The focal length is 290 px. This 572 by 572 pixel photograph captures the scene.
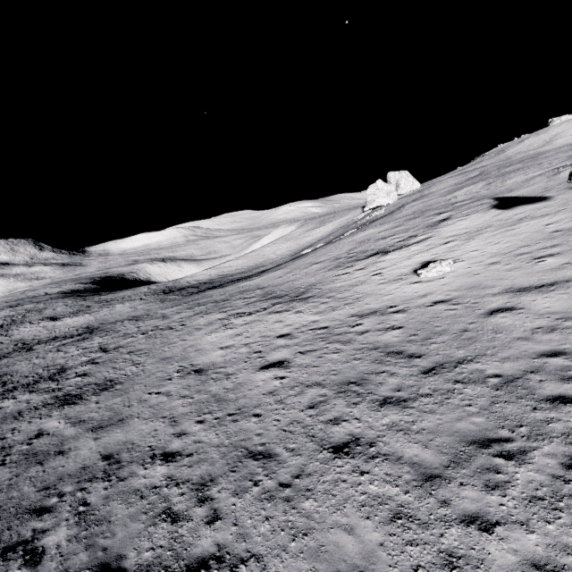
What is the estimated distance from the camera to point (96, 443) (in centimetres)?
1136

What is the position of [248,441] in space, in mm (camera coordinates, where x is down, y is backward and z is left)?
(4984, -9141, 1185)

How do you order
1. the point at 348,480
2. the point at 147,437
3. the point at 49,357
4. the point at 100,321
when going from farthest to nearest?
the point at 100,321
the point at 49,357
the point at 147,437
the point at 348,480

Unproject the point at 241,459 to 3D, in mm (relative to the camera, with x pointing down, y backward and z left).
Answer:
(5171, -8508, 1316)

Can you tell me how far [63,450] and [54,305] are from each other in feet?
225

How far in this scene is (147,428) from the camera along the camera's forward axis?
1146 centimetres

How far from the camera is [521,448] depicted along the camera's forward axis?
6.38 meters

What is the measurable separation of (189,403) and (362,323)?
893cm

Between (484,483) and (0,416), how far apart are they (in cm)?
2301

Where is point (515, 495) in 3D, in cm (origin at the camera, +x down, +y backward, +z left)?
(408, -557, -447)

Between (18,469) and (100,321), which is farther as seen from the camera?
(100,321)

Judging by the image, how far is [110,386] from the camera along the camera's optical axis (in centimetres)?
1653

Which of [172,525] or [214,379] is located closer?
[172,525]

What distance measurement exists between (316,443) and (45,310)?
7261cm

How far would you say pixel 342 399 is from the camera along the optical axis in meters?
9.74

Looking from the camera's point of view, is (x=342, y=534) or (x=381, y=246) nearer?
(x=342, y=534)

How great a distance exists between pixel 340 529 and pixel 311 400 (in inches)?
171

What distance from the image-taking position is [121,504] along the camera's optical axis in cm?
814

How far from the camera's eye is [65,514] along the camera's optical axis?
27.2 ft

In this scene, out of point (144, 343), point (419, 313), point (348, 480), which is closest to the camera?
point (348, 480)

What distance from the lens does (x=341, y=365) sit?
38.2ft

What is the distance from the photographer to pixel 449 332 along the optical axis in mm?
11438

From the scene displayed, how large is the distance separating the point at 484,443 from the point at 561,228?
16.1 metres
